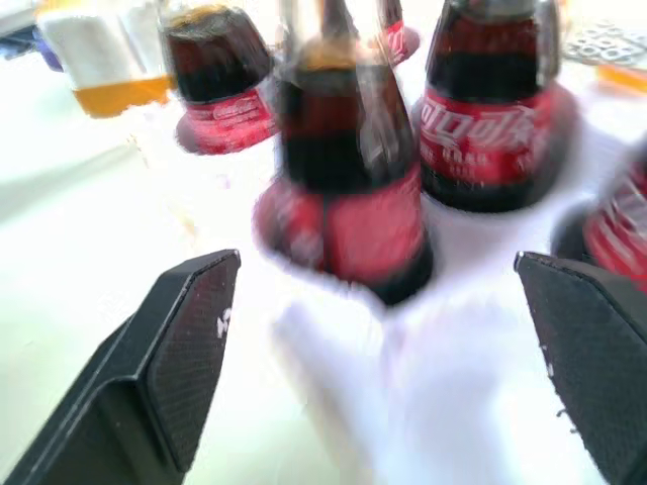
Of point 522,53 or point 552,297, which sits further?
point 522,53

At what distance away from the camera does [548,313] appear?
8.8cm

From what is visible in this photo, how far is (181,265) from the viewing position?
0.274ft

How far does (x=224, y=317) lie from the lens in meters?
0.091

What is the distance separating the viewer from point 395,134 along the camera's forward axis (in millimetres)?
125

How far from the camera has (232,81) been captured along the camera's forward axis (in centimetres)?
18.0

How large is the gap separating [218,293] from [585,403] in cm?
7.6

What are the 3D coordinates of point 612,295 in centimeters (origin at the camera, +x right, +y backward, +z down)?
(5.1, -6.9, 0.9)

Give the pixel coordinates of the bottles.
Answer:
(349, 192)

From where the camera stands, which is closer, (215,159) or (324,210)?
(324,210)

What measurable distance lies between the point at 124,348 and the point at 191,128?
16.8 cm

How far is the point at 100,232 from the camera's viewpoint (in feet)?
1.008

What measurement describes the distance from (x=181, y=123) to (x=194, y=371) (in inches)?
7.08

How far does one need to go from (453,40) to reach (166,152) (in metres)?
0.143

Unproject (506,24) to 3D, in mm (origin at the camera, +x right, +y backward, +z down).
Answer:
(66, -139, -77)

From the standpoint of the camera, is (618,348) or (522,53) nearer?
(618,348)

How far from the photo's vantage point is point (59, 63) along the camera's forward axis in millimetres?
431

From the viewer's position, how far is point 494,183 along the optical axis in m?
0.167
